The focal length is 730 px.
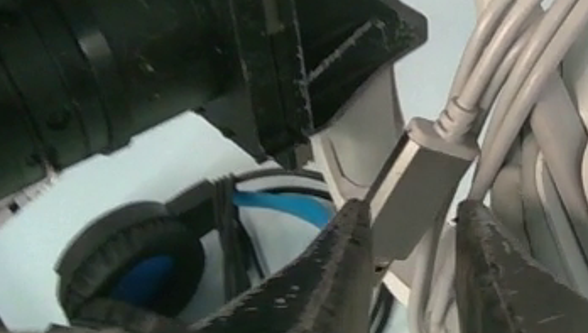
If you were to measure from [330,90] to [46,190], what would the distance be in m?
0.496

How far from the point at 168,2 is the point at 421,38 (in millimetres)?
118

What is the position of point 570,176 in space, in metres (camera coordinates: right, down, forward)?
(0.053, 0.002, 0.133)

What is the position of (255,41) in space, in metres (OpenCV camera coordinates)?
(-0.010, -0.036, 0.212)

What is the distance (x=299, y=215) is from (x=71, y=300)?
0.520 feet

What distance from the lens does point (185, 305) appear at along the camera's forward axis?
22.00 inches

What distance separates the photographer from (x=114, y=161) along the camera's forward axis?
683mm

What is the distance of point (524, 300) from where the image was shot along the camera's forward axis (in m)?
0.089

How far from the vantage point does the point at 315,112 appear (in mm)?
255

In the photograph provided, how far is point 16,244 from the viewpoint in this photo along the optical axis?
26.63 inches

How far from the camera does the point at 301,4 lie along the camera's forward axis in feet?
0.785

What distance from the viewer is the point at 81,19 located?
198mm

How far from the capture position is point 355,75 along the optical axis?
0.273 meters

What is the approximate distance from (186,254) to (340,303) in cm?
43.8

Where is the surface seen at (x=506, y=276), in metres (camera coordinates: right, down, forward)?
(0.029, 0.015, 0.098)

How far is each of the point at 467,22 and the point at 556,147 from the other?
1.639ft

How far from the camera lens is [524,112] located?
0.458 ft

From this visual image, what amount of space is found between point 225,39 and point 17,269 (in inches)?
19.92
